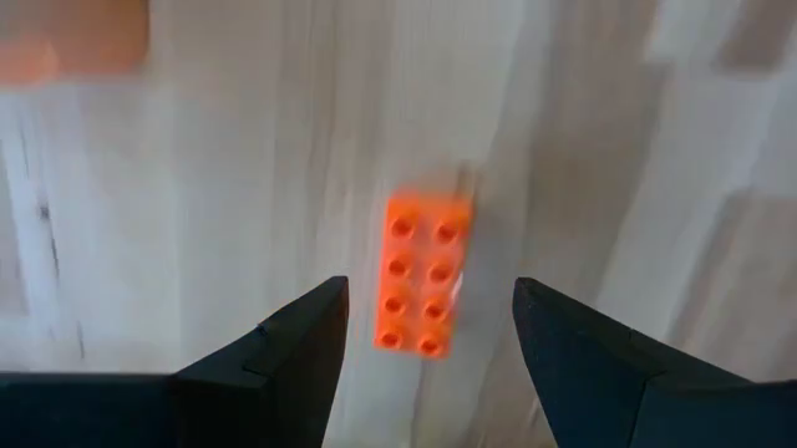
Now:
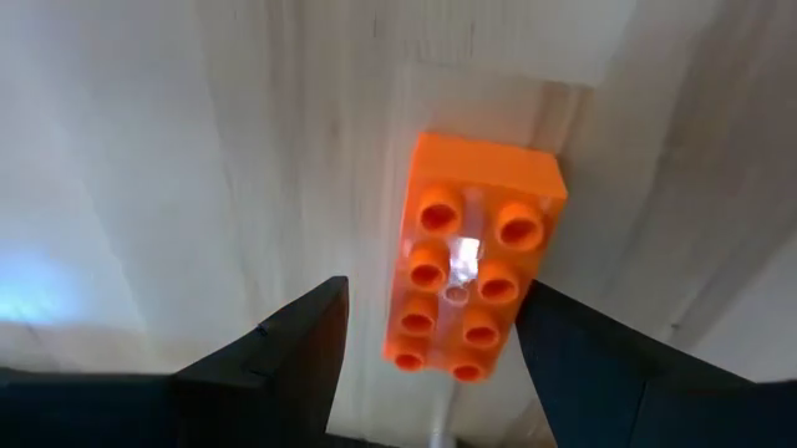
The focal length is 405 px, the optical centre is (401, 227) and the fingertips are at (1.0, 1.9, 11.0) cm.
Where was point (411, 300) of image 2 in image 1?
[390, 287]
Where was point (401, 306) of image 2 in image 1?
[384, 292]
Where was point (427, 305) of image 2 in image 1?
[400, 291]
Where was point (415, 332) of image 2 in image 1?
[393, 313]
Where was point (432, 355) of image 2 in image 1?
[405, 333]
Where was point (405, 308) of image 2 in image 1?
[386, 293]
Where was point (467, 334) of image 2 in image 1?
[425, 312]
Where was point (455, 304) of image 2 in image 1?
[416, 290]
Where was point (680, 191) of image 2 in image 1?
[540, 226]
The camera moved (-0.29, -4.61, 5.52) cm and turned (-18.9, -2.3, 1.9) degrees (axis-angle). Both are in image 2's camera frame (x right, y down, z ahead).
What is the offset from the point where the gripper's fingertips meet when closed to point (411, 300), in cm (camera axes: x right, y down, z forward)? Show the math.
Same point in image 1: (390, 287)
Lens distortion: small
With the camera's turn undone = (390, 287) rotated by (18.9, 2.3, -1.9) degrees = (406, 152)
Parallax in y = 152 − 300 = -148 px
Pixels from centre = 152 − 227 = -75 px
Depth = (focal length × move down − pixels from centre × move ahead) / parallax = (405 × (-4.61) − (-75) × 5.52) / (-148) = (-1867.05 − (-414)) / (-148) = -1453.05 / (-148) = 9.8 cm
Right of the camera = (x − centre x) × depth / focal length = (411 − 401) × 9.8 / 405 = 0.2 cm
Down from the camera = (y − centre y) × depth / focal length = (300 − 227) × 9.8 / 405 = 1.8 cm
From the fingertips = (right, down, depth) − fingertips = (0.2, 1.8, 9.8) − (1.0, 1.9, 11.0) = (-0.8, -0.1, -1.2) cm
Is that point where the fingertips would close? yes
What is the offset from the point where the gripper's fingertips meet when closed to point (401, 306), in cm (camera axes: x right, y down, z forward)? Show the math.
Same point in image 1: (384, 292)
Lens distortion: small
With the camera's turn undone = (384, 292) rotated by (18.9, 2.3, -1.9) degrees = (400, 157)
Parallax in y = 157 − 306 = -149 px
Pixels from centre = 157 − 227 = -70 px
Depth = (focal length × move down − pixels from centre × move ahead) / parallax = (405 × (-4.61) − (-70) × 5.52) / (-149) = (-1867.05 − (-386.4)) / (-149) = -1480.65 / (-149) = 9.9 cm
Right of the camera = (x − centre x) × depth / focal length = (401 − 401) × 9.9 / 405 = 0.0 cm
Down from the camera = (y − centre y) × depth / focal length = (306 − 227) × 9.9 / 405 = 1.9 cm
From the fingertips = (right, down, depth) − fingertips = (0.0, 1.9, 9.9) − (1.0, 1.9, 11.0) = (-1.0, 0.0, -1.1) cm
Is that point where the fingertips would close? yes
